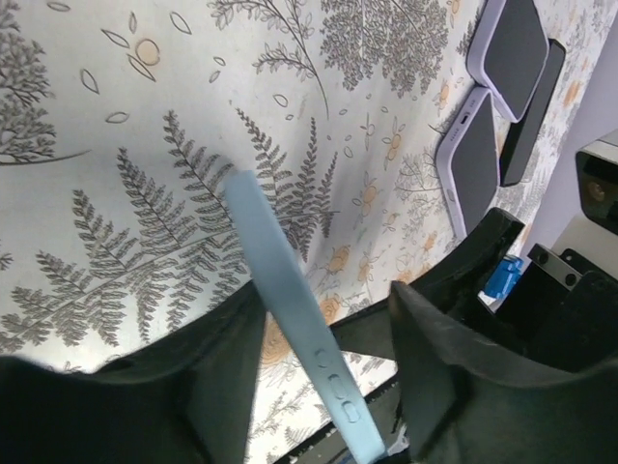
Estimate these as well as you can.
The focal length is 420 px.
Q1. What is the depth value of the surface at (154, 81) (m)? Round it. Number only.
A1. 0.13

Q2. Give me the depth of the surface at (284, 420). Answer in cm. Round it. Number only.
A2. 28

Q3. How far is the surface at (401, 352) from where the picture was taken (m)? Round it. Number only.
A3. 0.12

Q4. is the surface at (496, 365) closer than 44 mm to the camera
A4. no

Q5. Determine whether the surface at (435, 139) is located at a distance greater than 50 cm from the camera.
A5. no

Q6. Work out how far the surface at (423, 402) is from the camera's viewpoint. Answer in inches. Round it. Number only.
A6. 4

